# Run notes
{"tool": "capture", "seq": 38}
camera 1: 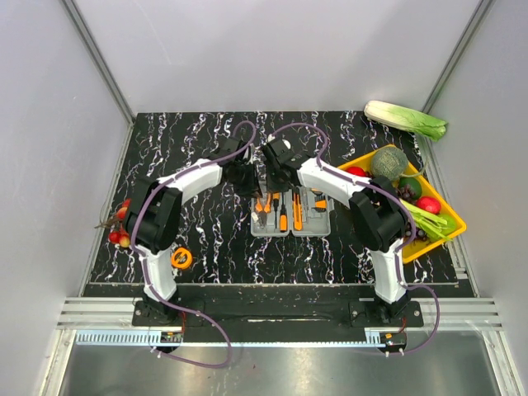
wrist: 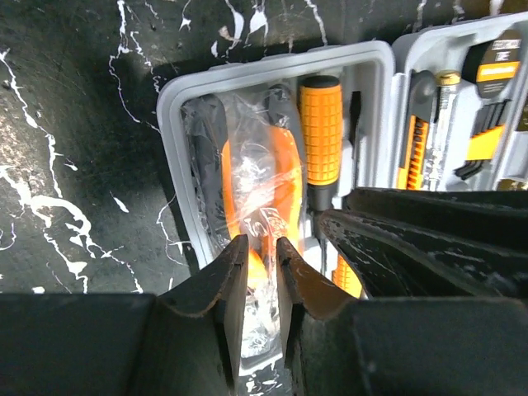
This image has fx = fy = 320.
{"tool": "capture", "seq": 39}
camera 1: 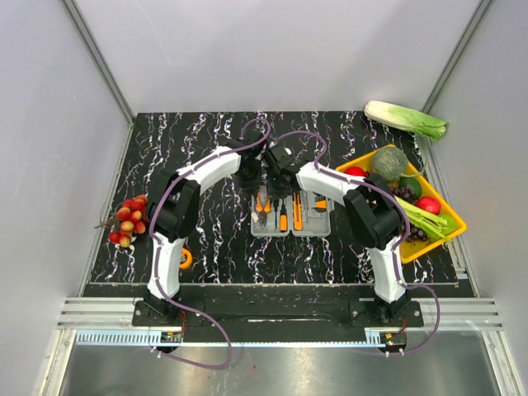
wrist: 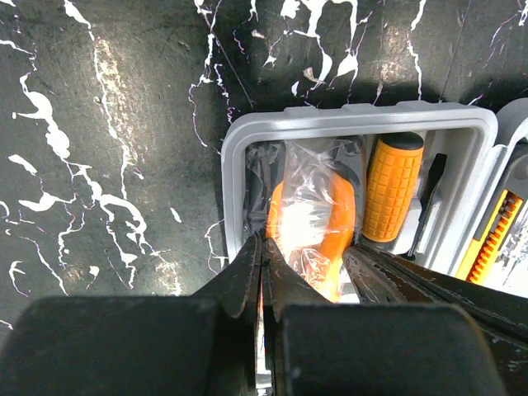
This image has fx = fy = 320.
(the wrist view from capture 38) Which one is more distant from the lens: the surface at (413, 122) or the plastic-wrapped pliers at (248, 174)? The surface at (413, 122).
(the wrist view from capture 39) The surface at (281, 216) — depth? 14.5 centimetres.
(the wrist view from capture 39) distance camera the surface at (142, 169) 14.9 centimetres.
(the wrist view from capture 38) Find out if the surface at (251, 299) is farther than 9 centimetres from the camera Yes.
